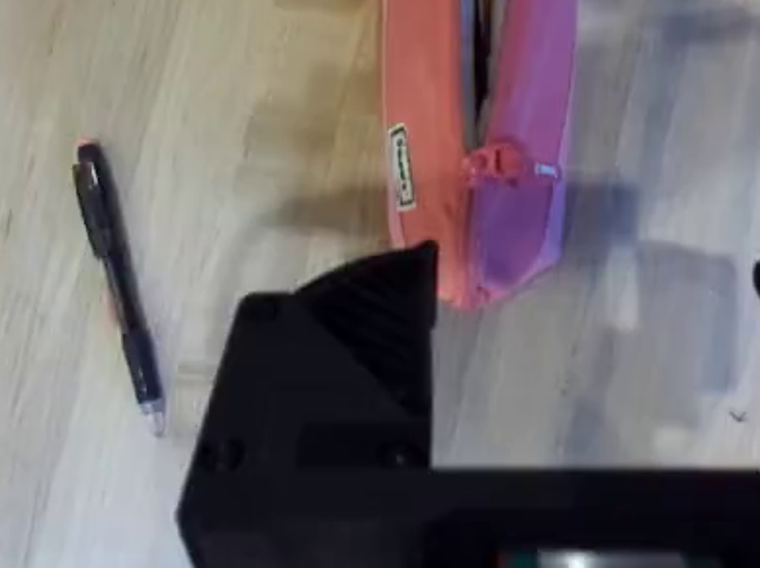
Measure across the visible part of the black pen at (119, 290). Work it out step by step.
True size: about 14.3 cm
Edges: (84, 144), (154, 432)
Size in pixels = sqrt((154 - 84)^2 + (432 - 144)^2) = 296 px
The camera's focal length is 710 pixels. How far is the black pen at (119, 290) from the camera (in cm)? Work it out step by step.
Distance = focal length * true size / size in pixels = 710 * 14.3 / 296 = 34.3 cm
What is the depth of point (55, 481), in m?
0.341
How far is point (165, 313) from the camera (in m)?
0.346
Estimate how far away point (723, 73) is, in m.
0.351
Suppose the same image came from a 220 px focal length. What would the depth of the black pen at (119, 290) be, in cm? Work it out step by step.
Distance = focal length * true size / size in pixels = 220 * 14.3 / 296 = 10.6 cm
